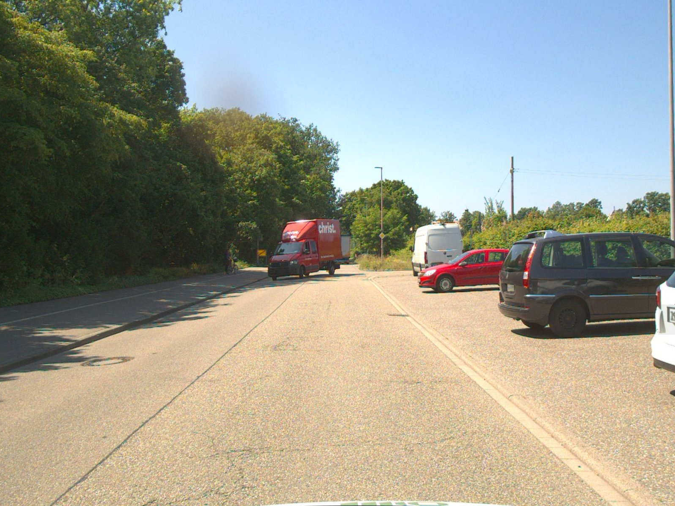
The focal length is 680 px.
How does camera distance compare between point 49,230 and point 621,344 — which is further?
point 49,230

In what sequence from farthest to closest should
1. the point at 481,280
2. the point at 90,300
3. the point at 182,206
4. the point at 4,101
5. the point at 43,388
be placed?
the point at 182,206, the point at 481,280, the point at 90,300, the point at 4,101, the point at 43,388

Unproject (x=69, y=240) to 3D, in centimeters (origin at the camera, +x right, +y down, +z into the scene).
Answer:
(-1005, -46, 2586)

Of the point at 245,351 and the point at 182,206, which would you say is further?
the point at 182,206

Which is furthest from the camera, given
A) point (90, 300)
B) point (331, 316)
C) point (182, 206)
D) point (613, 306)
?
point (182, 206)

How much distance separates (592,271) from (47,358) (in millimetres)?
9316

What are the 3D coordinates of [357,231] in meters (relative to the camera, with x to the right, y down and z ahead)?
(2.25, -2.31, 76.12)

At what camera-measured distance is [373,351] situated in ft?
35.0

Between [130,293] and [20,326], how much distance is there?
10.8 meters

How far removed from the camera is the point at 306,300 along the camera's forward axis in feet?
70.2

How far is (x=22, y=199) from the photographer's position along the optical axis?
2414 cm

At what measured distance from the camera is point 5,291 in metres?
20.7

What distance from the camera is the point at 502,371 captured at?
8757 millimetres

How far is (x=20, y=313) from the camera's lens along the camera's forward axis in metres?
17.4

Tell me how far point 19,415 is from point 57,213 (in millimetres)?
18210

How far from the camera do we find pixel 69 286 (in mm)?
24339

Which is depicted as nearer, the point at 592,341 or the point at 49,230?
the point at 592,341

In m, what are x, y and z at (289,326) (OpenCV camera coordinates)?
(-0.99, 1.45, 14.12)

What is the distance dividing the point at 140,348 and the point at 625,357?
7765 millimetres

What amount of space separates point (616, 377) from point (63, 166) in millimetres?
22729

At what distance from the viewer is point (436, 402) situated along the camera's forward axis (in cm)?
692

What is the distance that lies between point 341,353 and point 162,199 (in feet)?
102

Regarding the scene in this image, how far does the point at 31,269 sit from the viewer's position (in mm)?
23679
